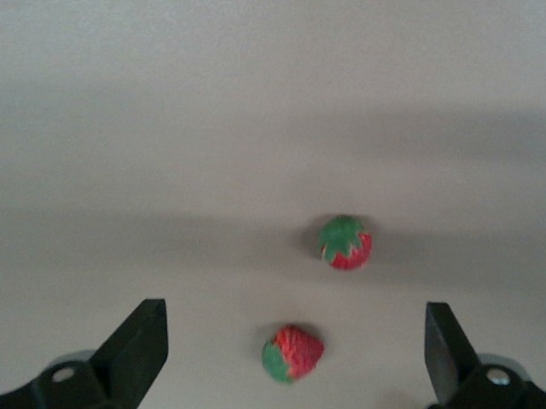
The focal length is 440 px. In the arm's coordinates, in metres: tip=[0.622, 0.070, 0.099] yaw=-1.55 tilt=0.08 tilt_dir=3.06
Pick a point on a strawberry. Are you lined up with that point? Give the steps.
Strawberry: pixel (345, 241)
Going straight down, the gripper lands at: (311, 217)
Error right in the picture ~ 0.020 m
Error up in the picture ~ -0.006 m
Picture right, in the arm's axes = (cos(yaw), sin(yaw)) = (cos(-1.55), sin(-1.55)) = (0.021, -1.000)
Picture up, in the arm's axes = (-sin(yaw), cos(yaw)) = (1.000, 0.021)
Move = error right * picture right + error up * picture up = 0.020 * (0.021, -1.000) + (-0.006) * (1.000, 0.021) = (-0.006, -0.020) m
New position = tip + move = (0.622, 0.070) + (-0.006, -0.020) = (0.616, 0.050) m
Distance to move = sqrt((-0.006)**2 + (-0.020)**2) = 0.021 m
Lined up (within 0.02 m)? 0.021 >= 0.02, so no
